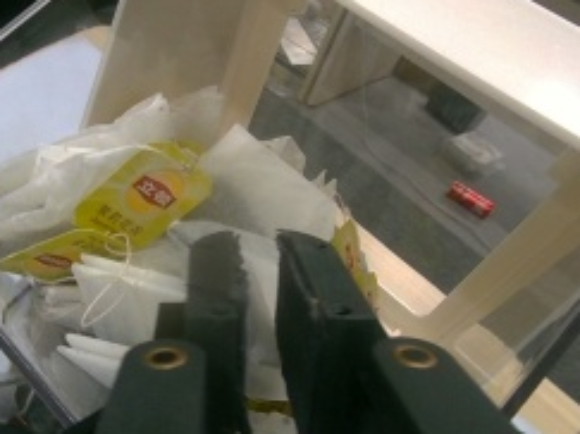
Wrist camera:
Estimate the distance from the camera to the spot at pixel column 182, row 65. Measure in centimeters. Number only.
17.6

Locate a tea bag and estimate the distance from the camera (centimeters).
column 115, row 294, 9.8 centimeters

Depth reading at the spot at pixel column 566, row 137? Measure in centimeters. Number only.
10.2

